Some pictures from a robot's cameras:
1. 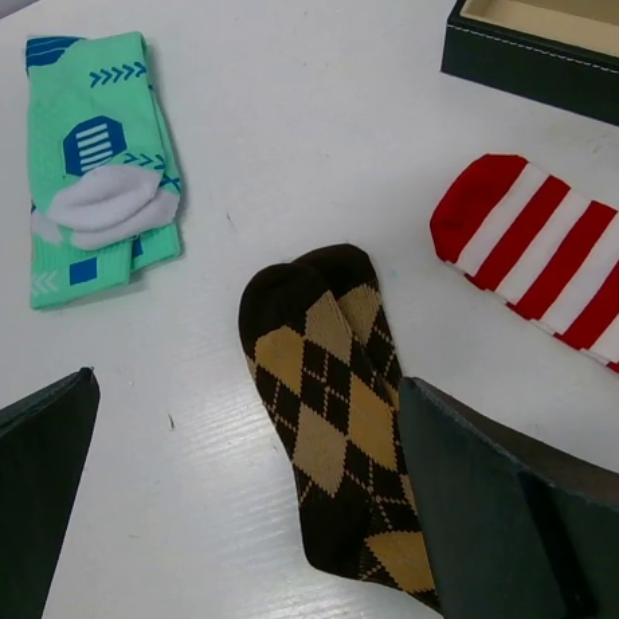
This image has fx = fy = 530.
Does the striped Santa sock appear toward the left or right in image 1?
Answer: right
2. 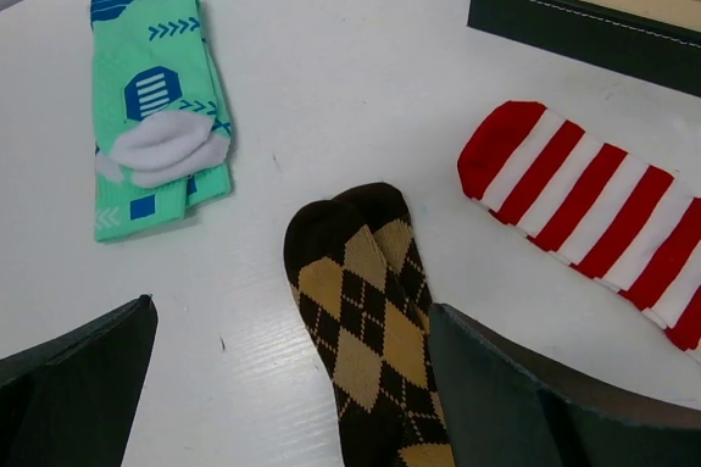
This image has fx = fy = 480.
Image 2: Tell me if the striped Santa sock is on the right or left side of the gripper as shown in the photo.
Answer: right
